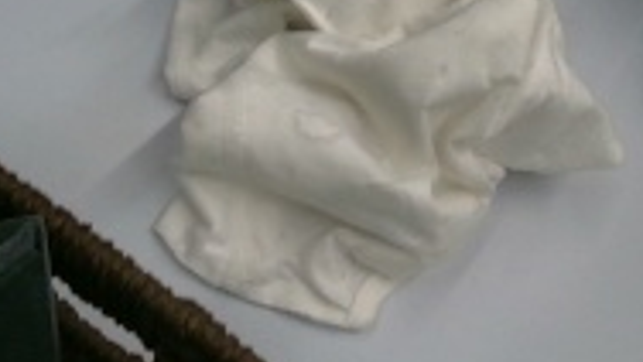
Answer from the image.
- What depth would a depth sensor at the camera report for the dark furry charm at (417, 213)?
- dark furry charm not found
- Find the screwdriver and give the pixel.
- not in frame
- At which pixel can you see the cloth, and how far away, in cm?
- (364, 107), 28.7 cm
